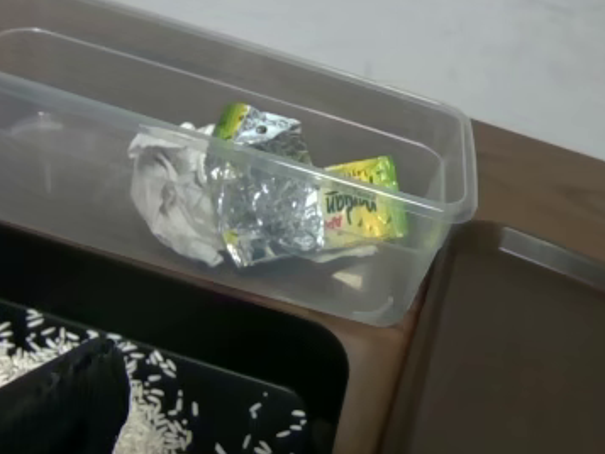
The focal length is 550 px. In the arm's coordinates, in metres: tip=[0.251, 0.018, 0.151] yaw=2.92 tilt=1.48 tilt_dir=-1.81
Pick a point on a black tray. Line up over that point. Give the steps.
Black tray: pixel (253, 356)
Spot straight below the gripper: below the picture
Offset right in the picture: about -0.021 m
Offset up in the picture: about 0.119 m
Picture right, in the arm's axes = (cos(yaw), sin(yaw)) = (cos(2.92), sin(2.92)) = (-0.976, 0.220)
Picture up, in the arm's axes = (-sin(yaw), cos(yaw)) = (-0.220, -0.976)
Move = offset right * picture right + offset up * picture up = -0.021 * (-0.976, 0.220) + 0.119 * (-0.220, -0.976) = (-0.006, -0.121) m
New position = tip + move = (0.251, 0.018) + (-0.006, -0.121) = (0.245, -0.103) m
Distance to move = sqrt((-0.006)^2 + (-0.121)^2) = 0.121 m
Lined up already (within 0.02 m)? 0.121 >= 0.02, so no
